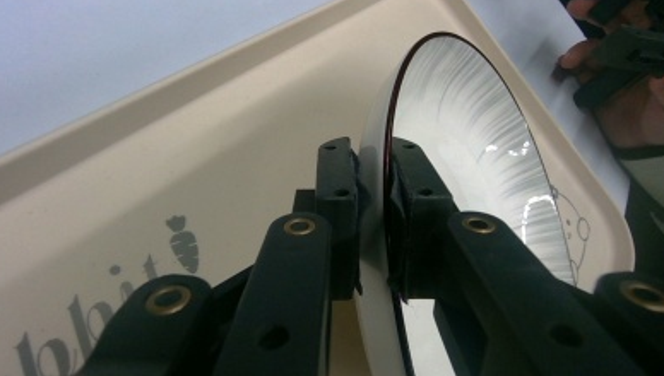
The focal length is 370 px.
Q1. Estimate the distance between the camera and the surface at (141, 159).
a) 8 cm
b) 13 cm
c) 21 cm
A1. b) 13 cm

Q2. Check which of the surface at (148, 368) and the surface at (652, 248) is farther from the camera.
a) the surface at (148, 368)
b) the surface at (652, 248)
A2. b) the surface at (652, 248)

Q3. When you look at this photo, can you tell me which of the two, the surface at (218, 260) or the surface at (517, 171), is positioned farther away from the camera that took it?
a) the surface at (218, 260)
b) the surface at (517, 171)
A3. b) the surface at (517, 171)

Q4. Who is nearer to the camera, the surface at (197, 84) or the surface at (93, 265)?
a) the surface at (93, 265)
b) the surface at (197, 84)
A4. a) the surface at (93, 265)

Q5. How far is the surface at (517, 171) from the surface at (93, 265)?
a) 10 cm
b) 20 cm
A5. b) 20 cm

